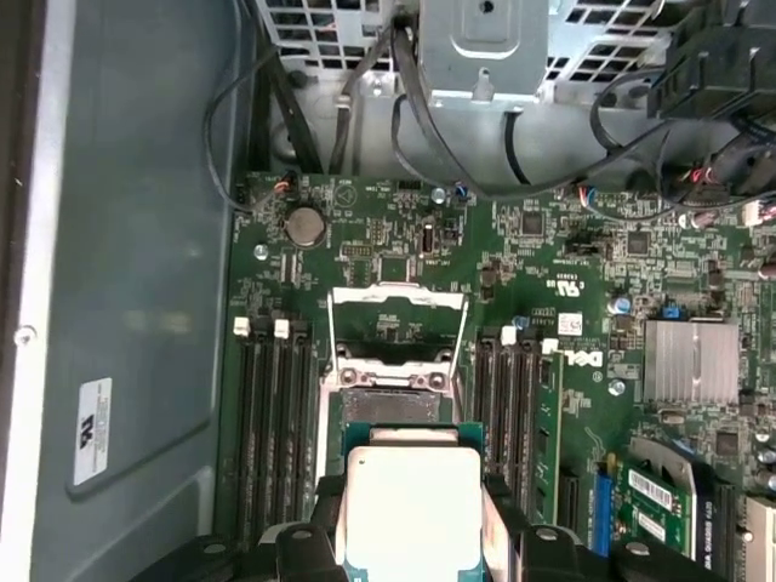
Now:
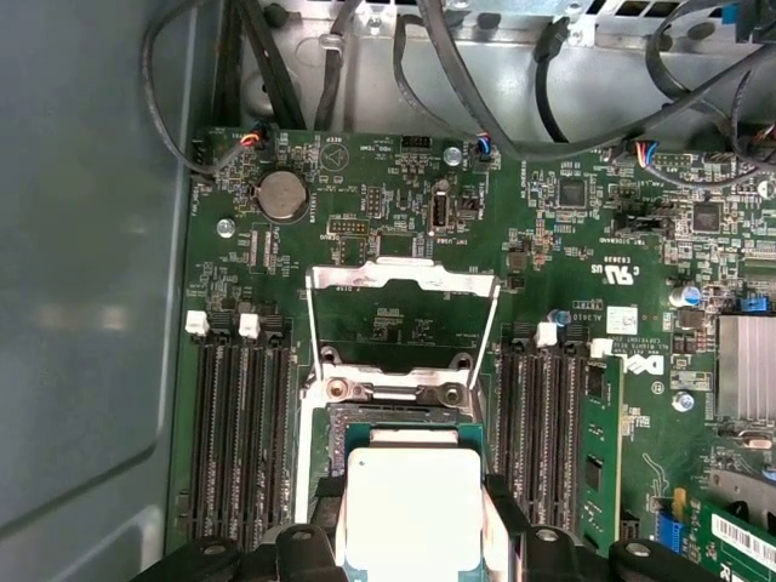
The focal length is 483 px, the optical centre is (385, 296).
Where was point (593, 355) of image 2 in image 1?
[544, 352]
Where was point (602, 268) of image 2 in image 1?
[555, 283]
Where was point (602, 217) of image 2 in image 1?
[555, 243]
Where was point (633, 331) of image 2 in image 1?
[579, 332]
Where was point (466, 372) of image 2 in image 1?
[447, 364]
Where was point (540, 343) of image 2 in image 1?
[503, 342]
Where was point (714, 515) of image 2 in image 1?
[630, 471]
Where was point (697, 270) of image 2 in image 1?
[630, 285]
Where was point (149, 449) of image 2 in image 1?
[204, 423]
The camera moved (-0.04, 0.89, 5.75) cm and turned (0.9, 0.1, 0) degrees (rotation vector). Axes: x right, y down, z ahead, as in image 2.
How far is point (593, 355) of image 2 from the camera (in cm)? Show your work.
In image 1: (544, 352)
Lens distortion: small
With the camera's turn undone = (544, 352) rotated by (-0.9, -0.1, 0) degrees = (543, 360)
Parallax in x = 543 - 593 = -50 px
Pixels from centre = 543 - 385 = 158 px
Depth = (focal length * move right - pixels from centre * move ahead) / parallax = (483 * (-0.04) - 158 * 5.75) / (-50) = (-19.32 - 908.5) / (-50) = -927.82 / (-50) = 18.6 cm
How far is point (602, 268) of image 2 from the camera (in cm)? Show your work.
In image 1: (555, 283)
Lens distortion: small
With the camera's turn undone = (555, 283) rotated by (-0.9, -0.1, 0) degrees = (554, 291)
Parallax in x = 554 - 602 = -48 px
Pixels from centre = 554 - 385 = 169 px
Depth = (focal length * move right - pixels from centre * move ahead) / parallax = (483 * (-0.04) - 169 * 5.75) / (-48) = (-19.32 - 971.75) / (-48) = -991.07 / (-48) = 20.6 cm
